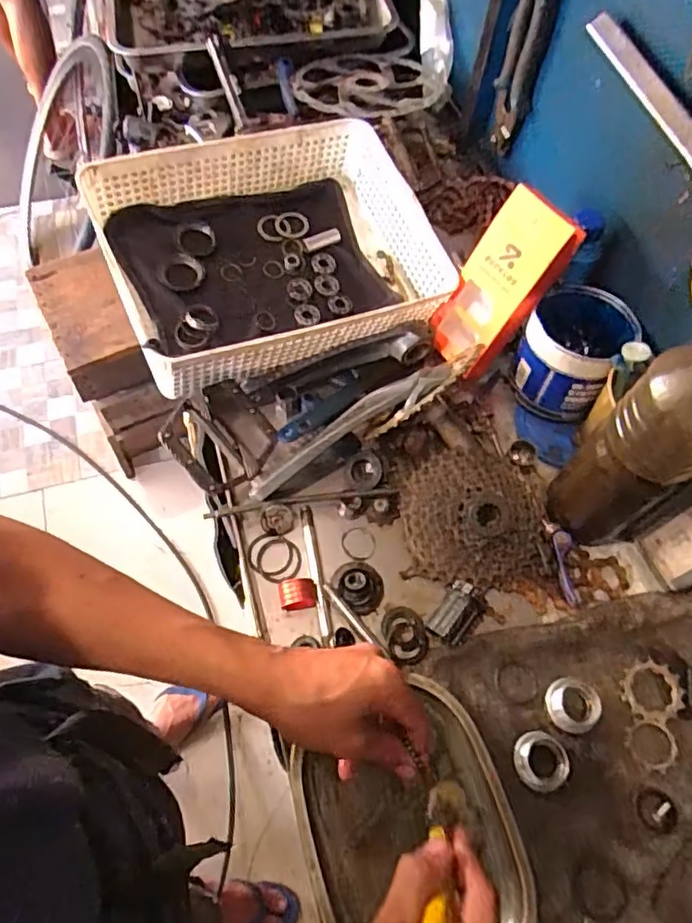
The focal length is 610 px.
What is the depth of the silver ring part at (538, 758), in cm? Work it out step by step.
Endpoints: (542, 730), (542, 795)
True size ≈ 5.2 cm
Size in pixels = 795 - 730 = 65 px
Depth = focal length · true size / size in pixels = 610 · 5.2 / 65 = 48.8 cm
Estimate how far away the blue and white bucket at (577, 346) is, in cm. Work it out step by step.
Endpoints: (609, 292), (526, 409)
True size ≈ 14.7 cm
Size in pixels = √((609 - 526)² + (409 - 292)²) = 143 px
Depth = focal length · true size / size in pixels = 610 · 14.7 / 143 = 62.7 cm
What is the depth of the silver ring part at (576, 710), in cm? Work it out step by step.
Endpoints: (544, 706), (602, 706)
True size ≈ 4.9 cm
Size in pixels = 602 - 544 = 58 px
Depth = focal length · true size / size in pixels = 610 · 4.9 / 58 = 51.5 cm
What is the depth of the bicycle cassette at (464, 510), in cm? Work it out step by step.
Endpoints: (400, 518), (543, 518)
True size ≈ 13.2 cm
Size in pixels = 543 - 400 = 143 px
Depth = focal length · true size / size in pixels = 610 · 13.2 / 143 = 56.3 cm
